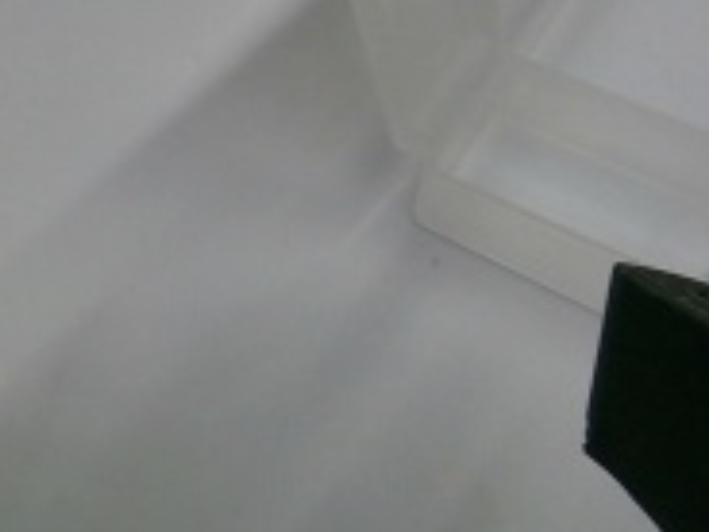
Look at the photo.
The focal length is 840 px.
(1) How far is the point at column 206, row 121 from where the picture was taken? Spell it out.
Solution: twenty-one centimetres
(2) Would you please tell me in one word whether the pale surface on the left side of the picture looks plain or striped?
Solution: Plain
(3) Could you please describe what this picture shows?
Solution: A blurry view of a pale grey-white surface with an open, translucent white plastic box at the upper right and a black object at the lower right edge.
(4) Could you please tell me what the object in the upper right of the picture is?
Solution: It is an open, translucent white plastic box.
